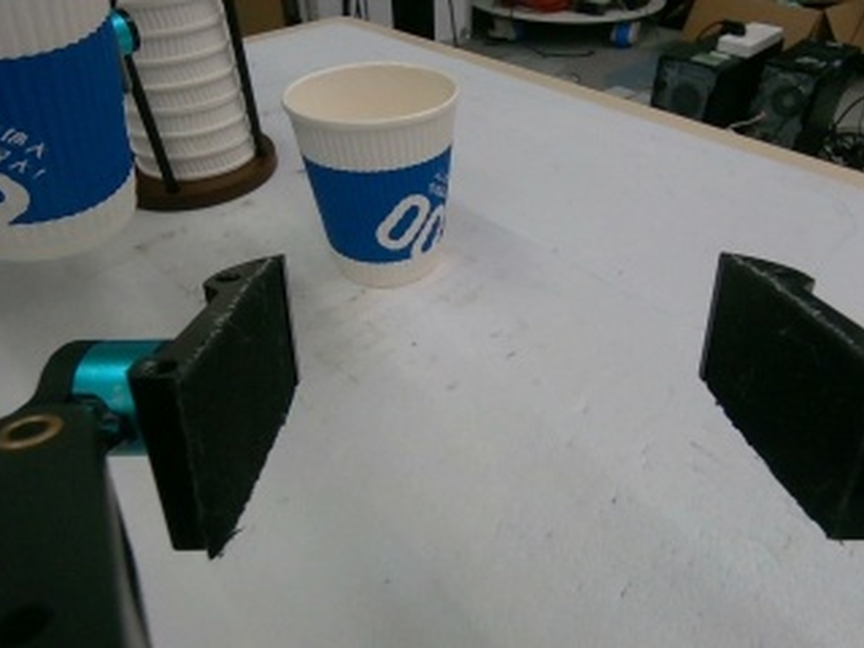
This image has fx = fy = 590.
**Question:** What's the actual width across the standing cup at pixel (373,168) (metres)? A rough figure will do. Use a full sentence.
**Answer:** The physical width of the standing cup at pixel (373,168) comes out to 0.07 m.

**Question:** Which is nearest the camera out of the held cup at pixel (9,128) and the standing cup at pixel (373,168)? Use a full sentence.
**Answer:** From the camera's viewpoint, the closer of the held cup at pixel (9,128) and the standing cup at pixel (373,168) is the held cup.

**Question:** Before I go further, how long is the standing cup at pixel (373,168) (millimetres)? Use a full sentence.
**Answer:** End to end, the standing cup at pixel (373,168) spans about 109 mm.

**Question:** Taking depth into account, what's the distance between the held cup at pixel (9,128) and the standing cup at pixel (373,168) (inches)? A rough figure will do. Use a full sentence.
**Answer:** Measured point to point, the held cup at pixel (9,128) and the standing cup at pixel (373,168) are 5 in apart.

